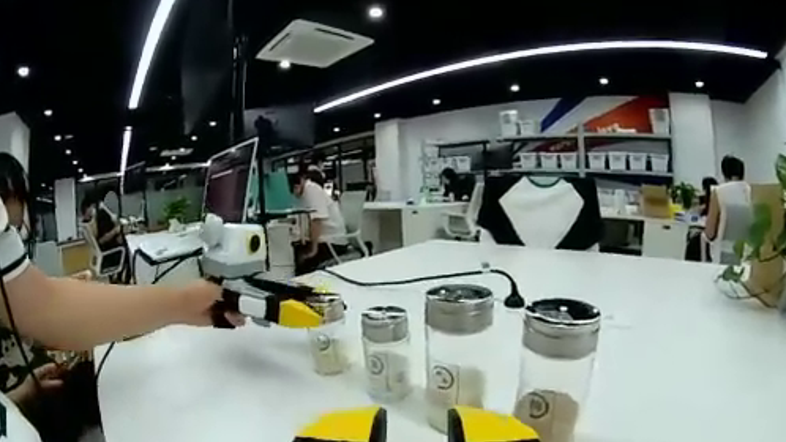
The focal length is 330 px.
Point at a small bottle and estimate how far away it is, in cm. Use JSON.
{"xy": [382, 322], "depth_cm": 29.8}
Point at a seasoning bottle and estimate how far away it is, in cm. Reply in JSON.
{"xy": [562, 325], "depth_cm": 18.5}
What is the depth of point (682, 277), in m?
0.640
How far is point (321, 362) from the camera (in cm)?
36.0
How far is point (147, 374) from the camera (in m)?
0.317
